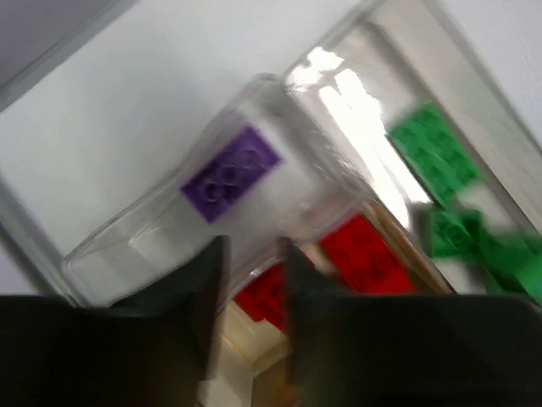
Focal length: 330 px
Width across the purple lego, please. Measure in mm. Answer in JSON. -> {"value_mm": 31}
Determine the length of the green brick near (426,143). Measure in mm. Answer in JSON. -> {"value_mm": 59}
To grasp the green brick near (426,143), what opening width is needed, in mm? Answer in JSON. -> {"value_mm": 33}
Tell me how long the purple lego is, end to end. Measure in mm. Answer in JSON. -> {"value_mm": 62}
Length of the straight line joining the purple lego near (247,158) and the green brick near (426,143), in mm? Answer in JSON. -> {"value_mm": 116}
What's the z-distance of the purple lego from the camera, in mm? Answer in JSON. -> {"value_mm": 211}
